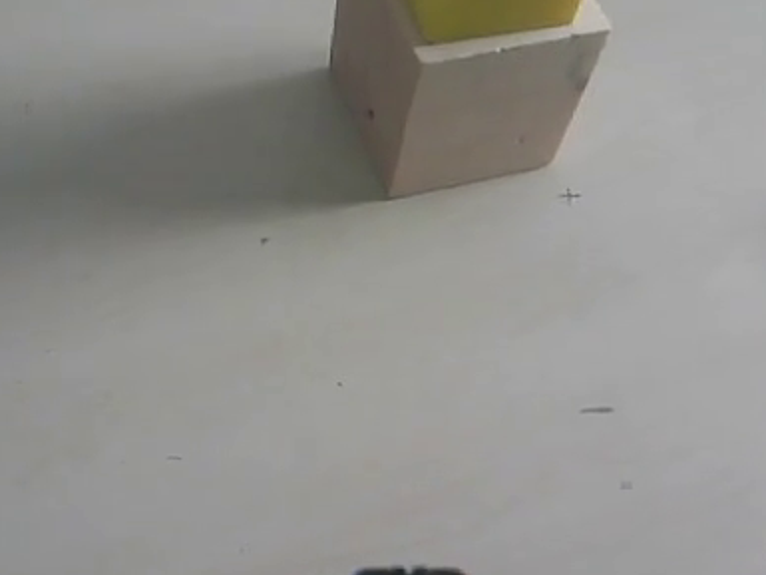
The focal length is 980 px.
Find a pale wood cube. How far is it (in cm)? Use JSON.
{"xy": [458, 112], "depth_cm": 38.2}
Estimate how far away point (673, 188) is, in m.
0.44
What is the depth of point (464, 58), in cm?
35.5
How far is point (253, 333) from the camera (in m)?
0.38
